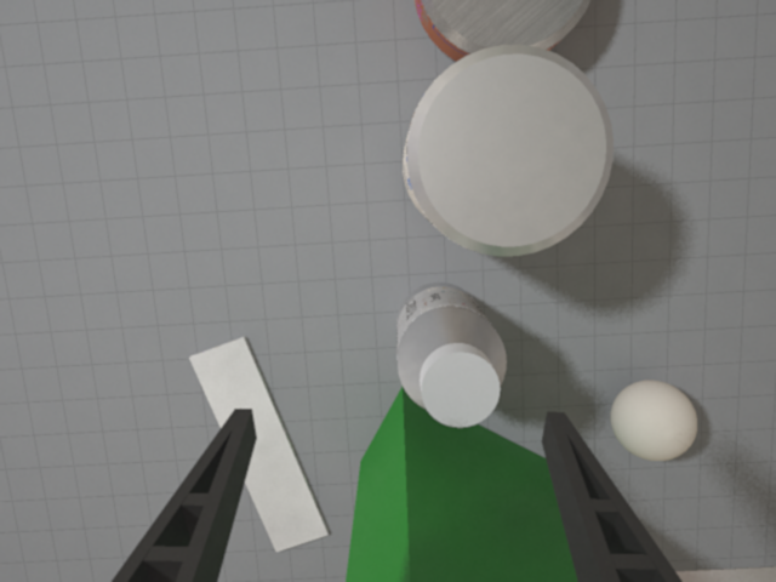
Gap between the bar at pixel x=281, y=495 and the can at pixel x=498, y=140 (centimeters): 12.1
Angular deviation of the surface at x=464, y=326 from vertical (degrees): 27
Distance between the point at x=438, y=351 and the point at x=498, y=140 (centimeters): 8.3
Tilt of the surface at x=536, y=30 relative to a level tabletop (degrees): 0
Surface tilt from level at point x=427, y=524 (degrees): 90
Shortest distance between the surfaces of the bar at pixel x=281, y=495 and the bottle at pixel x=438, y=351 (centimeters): 8.2
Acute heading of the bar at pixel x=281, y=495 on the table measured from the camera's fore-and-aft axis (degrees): 24
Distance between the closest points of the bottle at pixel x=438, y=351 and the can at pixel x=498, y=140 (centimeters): 2.8
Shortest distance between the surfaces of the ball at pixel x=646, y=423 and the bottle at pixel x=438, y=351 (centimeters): 8.0
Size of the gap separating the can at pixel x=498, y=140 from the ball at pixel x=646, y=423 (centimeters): 11.0
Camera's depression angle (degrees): 80
